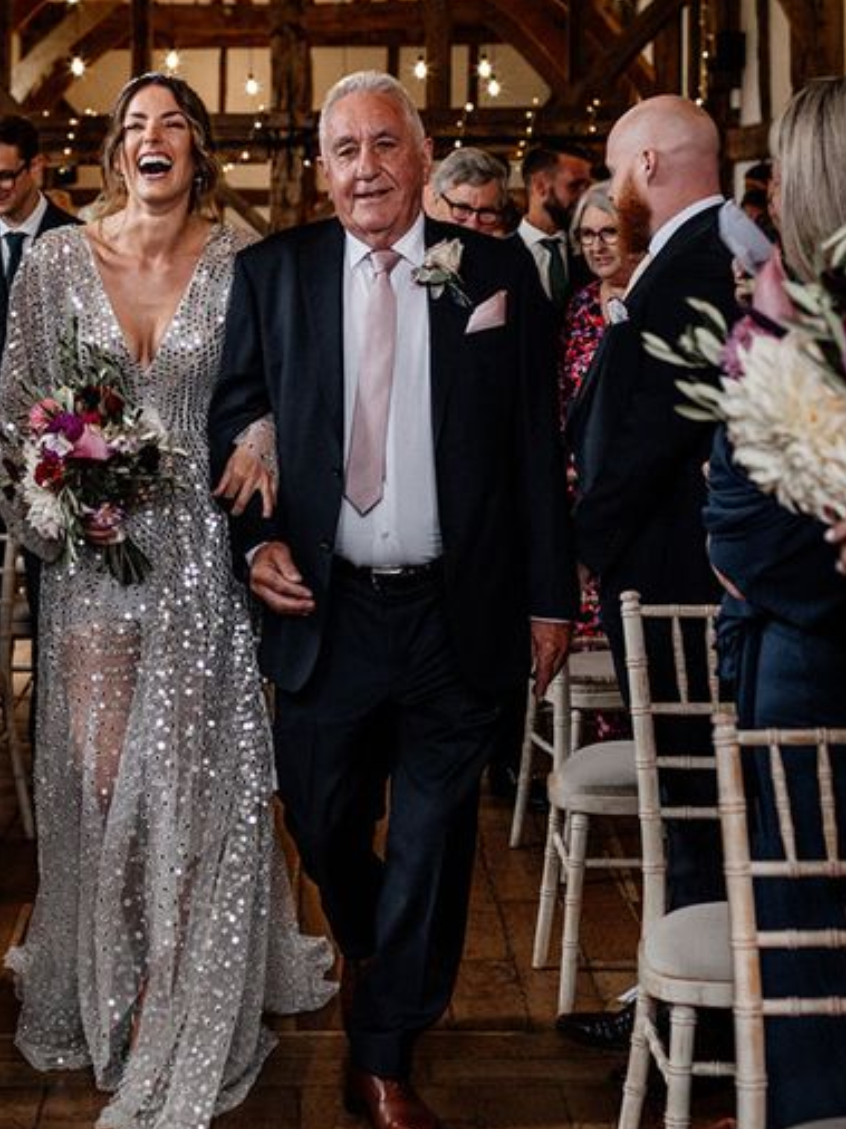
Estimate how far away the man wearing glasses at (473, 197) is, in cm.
621.3
